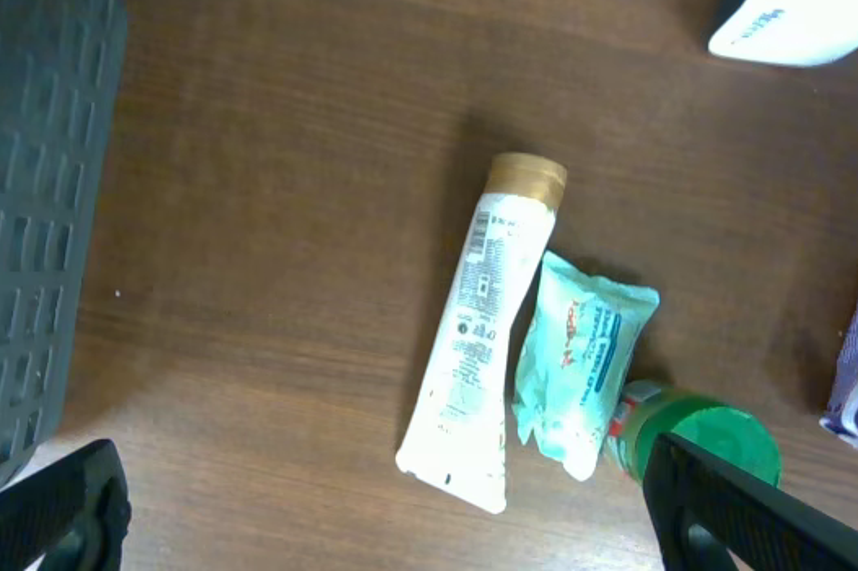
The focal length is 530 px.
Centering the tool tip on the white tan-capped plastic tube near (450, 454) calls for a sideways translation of 1.5 inches to the right.
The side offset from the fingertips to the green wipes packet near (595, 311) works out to 4.9 inches to the right.
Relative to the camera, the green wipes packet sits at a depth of 12.6 inches.
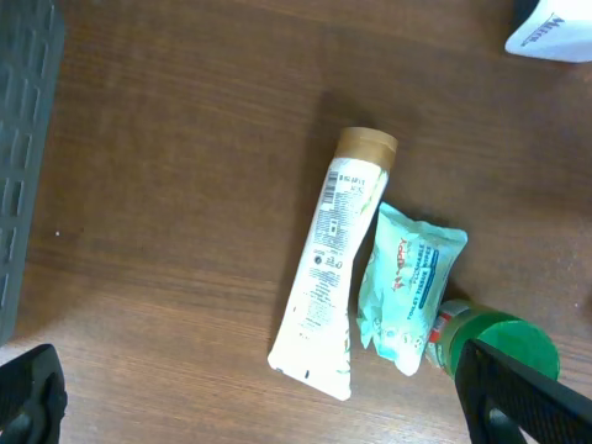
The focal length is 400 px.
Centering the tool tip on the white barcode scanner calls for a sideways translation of 9.8 inches to the right.
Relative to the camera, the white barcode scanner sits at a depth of 12.6 inches.
